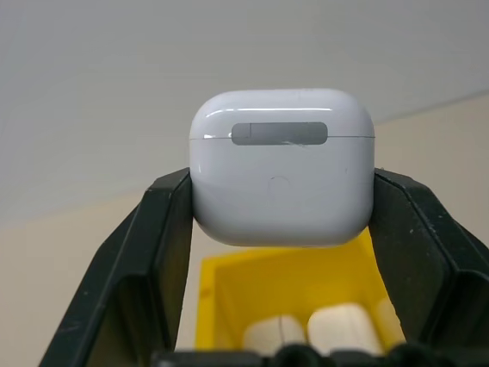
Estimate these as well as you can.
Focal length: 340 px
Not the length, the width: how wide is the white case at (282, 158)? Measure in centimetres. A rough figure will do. Around 5 cm
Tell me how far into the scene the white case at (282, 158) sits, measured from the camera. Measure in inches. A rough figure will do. Around 3 in
